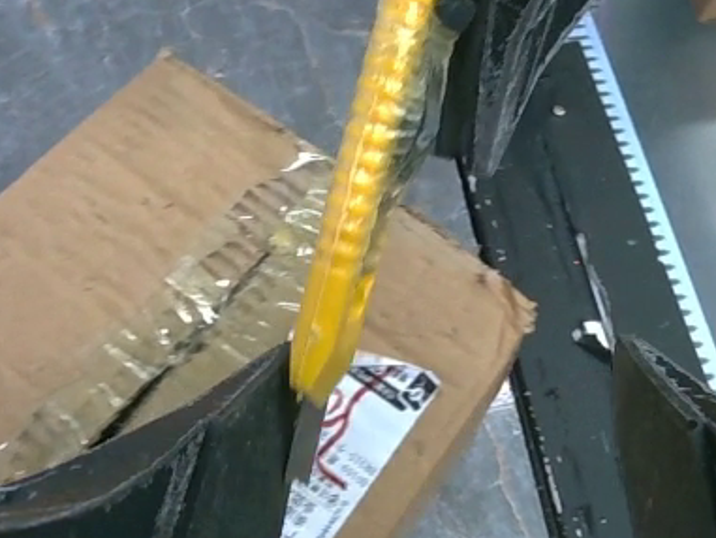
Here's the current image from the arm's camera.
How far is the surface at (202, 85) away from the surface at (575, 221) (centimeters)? Approximately 27.5cm.
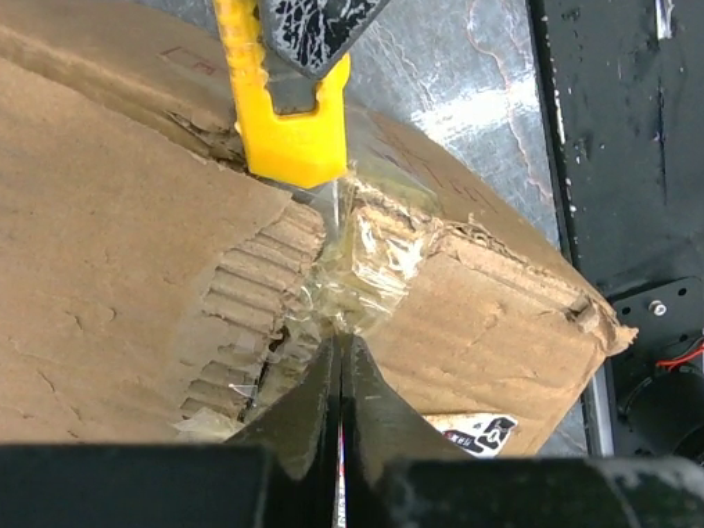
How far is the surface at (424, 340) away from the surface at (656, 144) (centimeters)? Approximately 26.5cm.
